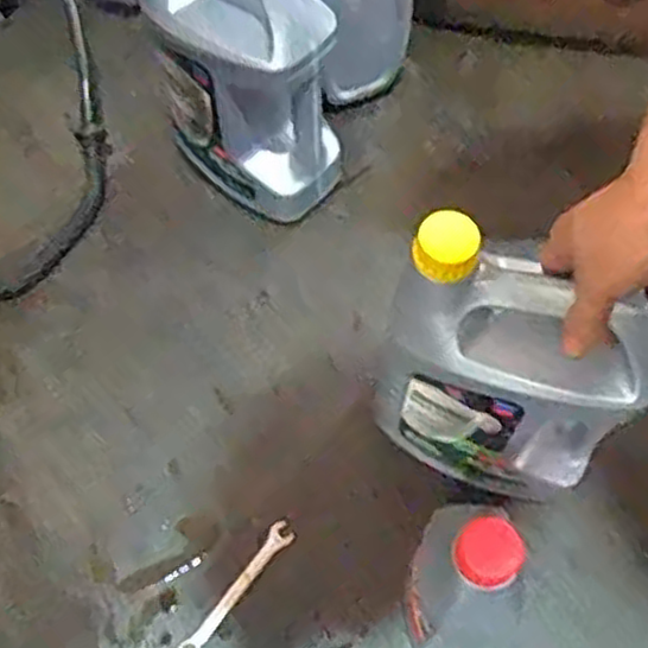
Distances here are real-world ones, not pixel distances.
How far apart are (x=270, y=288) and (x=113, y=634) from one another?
0.376 meters

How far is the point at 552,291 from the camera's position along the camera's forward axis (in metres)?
0.575

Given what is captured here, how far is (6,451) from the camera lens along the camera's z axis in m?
0.821

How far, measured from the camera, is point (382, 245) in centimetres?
91.9

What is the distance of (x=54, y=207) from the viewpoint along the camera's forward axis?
1035 mm

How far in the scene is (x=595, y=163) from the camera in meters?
0.932

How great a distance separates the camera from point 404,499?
808 mm

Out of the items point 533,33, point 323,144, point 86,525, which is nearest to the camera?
point 86,525

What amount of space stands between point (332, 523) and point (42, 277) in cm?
41.9

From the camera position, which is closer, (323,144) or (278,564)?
(278,564)

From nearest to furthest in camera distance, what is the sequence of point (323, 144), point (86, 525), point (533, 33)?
point (86, 525) → point (323, 144) → point (533, 33)

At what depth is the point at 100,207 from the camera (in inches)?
37.94

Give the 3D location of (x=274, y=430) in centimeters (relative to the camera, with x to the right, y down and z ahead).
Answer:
(-4.9, 10.7, 85.3)

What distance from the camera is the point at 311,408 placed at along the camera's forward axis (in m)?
0.860

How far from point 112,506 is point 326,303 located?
29.9 centimetres

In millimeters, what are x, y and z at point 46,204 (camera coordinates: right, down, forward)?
(-336, -144, 1033)

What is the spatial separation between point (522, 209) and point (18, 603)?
2.106ft

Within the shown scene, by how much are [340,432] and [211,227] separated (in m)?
0.275

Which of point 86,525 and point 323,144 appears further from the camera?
point 323,144

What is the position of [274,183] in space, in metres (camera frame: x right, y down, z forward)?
(-0.052, -0.149, 0.904)

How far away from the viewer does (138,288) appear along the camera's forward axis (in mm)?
914

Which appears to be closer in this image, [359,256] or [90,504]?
[90,504]

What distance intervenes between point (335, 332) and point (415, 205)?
0.170 m
